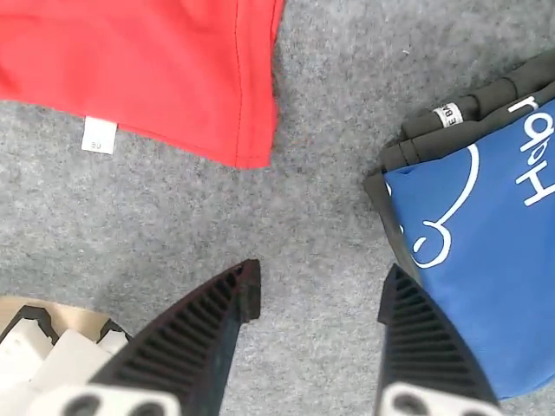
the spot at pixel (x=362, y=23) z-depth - 19.3cm
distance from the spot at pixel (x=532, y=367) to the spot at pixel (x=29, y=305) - 30.5cm
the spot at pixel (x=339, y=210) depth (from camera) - 22.8cm
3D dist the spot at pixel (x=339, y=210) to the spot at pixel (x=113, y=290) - 14.9cm
